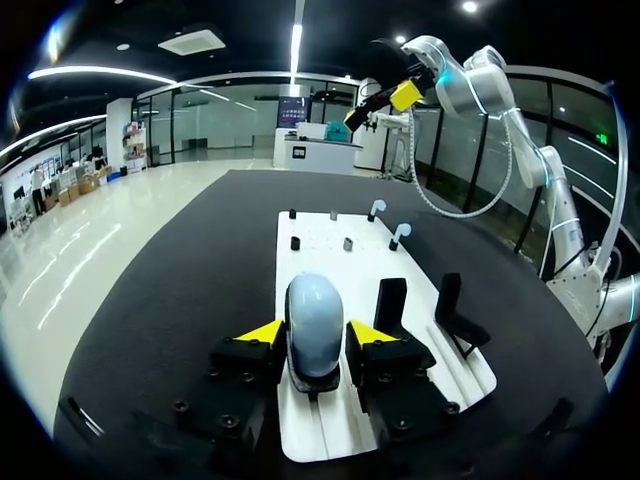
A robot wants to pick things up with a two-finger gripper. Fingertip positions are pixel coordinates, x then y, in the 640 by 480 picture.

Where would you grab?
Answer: [[429, 294], [479, 360]]

